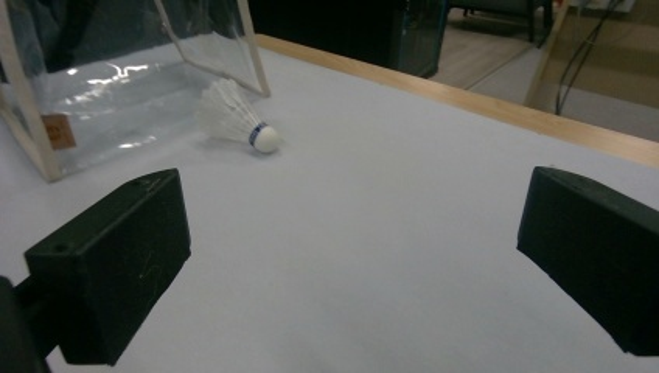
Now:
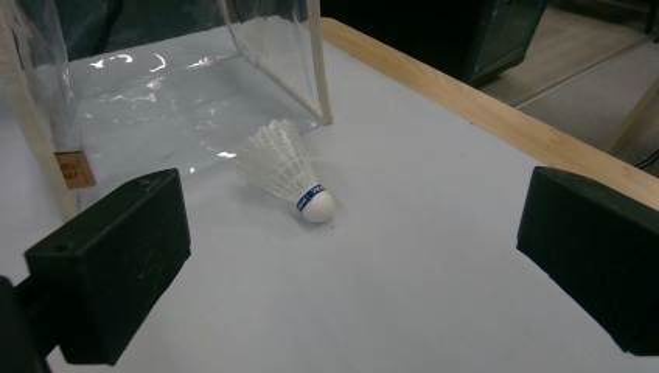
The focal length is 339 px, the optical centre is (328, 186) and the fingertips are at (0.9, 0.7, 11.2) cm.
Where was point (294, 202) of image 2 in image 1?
[247, 140]
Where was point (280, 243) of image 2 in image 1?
[239, 169]
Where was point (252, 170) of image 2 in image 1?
[207, 116]
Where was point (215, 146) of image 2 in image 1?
[172, 121]
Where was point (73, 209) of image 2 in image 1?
[57, 170]
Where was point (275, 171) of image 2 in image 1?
[227, 115]
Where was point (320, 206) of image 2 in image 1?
[267, 137]
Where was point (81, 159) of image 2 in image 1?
[64, 122]
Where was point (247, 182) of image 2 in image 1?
[207, 137]
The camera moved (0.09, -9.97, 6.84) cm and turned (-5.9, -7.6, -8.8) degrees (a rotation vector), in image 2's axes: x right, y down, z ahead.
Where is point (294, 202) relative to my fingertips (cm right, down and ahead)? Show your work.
Match in image 1: (247, 140)
Lens distortion: small
Corrected for the turn = (247, 140) rotated by (5.9, 7.6, 8.8) degrees = (303, 97)
Parallax in y = 97 − 202 = -105 px
Pixels from centre = 97 − 186 = -89 px
Depth = (focal length × move down − pixels from centre × move ahead) / parallax = (339 × (-9.97) − (-89) × 6.84) / (-105) = (-3379.83 − (-608.76)) / (-105) = -2771.07 / (-105) = 26.4 cm
Right of the camera = (x − centre x) × depth / focal length = (294 − 328) × 26.4 / 339 = -2.6 cm
Down from the camera = (y − centre y) × depth / focal length = (202 − 186) × 26.4 / 339 = 1.2 cm
Offset = (right, down, depth) − fingertips = (-2.6, 1.2, 26.4) − (0.9, 0.7, 11.2) = (-3.5, 0.5, 15.2) cm
If I closed now, would that point be between the fingertips? no
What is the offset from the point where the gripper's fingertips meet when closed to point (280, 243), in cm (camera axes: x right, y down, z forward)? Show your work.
Match in image 1: (239, 169)
Lens distortion: small
Corrected for the turn = (239, 169) rotated by (5.9, 7.6, 8.8) degrees = (291, 125)
Parallax in y = 125 − 243 = -118 px
Pixels from centre = 125 − 186 = -61 px
Depth = (focal length × move down − pixels from centre × move ahead) / parallax = (339 × (-9.97) − (-61) × 6.84) / (-118) = (-3379.83 − (-417.24)) / (-118) = -2962.59 / (-118) = 25.1 cm
Right of the camera = (x − centre x) × depth / focal length = (280 − 328) × 25.1 / 339 = -3.6 cm
Down from the camera = (y − centre y) × depth / focal length = (243 − 186) × 25.1 / 339 = 4.2 cm
Offset = (right, down, depth) − fingertips = (-3.6, 4.2, 25.1) − (0.9, 0.7, 11.2) = (-4.5, 3.5, 13.9) cm
If I closed now, would that point be between the fingertips? no
